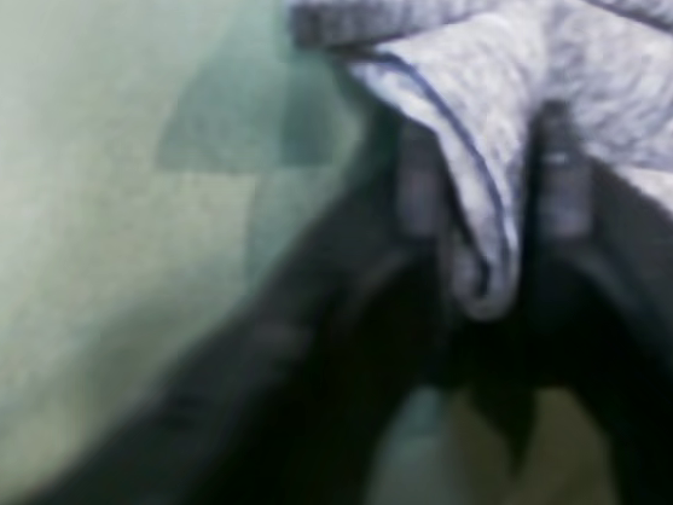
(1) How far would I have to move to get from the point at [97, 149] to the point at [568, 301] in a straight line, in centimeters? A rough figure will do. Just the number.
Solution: 8
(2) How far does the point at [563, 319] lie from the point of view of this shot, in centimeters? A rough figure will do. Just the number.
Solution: 8
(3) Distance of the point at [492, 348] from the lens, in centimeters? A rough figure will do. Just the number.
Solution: 11
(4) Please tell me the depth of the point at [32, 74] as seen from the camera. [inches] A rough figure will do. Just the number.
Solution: 5
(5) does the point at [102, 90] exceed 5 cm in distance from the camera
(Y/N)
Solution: Y
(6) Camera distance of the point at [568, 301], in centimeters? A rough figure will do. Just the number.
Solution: 8
